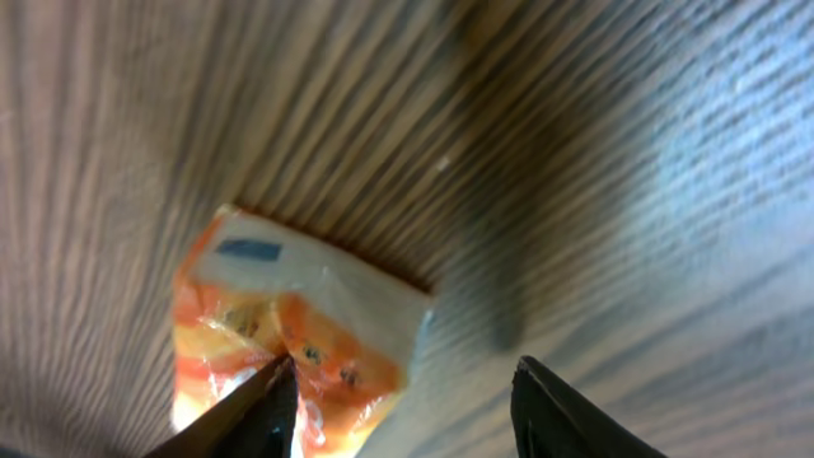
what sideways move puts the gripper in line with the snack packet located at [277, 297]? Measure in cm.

Left 2.5 centimetres.

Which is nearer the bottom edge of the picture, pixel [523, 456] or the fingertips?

Pixel [523, 456].

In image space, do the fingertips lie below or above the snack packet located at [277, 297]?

Below.

